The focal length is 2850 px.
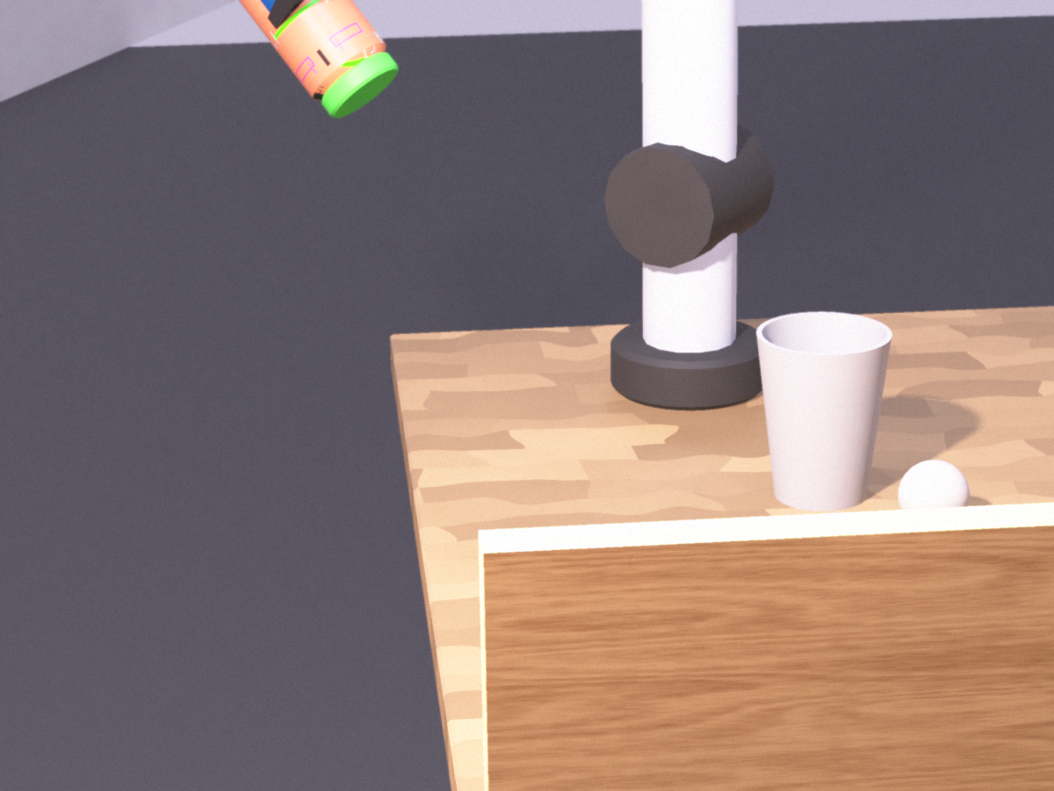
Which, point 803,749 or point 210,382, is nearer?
point 803,749

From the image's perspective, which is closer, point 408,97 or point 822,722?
point 822,722

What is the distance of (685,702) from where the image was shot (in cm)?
99.6

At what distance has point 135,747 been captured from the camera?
114.80 inches

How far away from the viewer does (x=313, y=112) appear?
5.415 metres

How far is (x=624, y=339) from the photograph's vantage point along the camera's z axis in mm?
1950

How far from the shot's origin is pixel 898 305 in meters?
4.253

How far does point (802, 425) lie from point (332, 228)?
3014 mm

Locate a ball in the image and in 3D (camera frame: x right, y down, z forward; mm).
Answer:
(934,487), at (241, 54, 1688)

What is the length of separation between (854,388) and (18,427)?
227.7 cm

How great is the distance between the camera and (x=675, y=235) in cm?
188.1

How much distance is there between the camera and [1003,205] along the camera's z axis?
187.10 inches

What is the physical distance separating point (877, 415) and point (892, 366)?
263mm

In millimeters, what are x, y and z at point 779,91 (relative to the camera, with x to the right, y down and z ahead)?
(490, -588, 5520)

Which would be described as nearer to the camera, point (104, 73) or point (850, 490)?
point (850, 490)

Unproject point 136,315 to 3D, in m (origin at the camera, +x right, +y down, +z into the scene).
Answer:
(-0.584, -0.119, 4.258)

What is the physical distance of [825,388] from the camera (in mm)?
1708

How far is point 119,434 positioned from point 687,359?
1981 millimetres
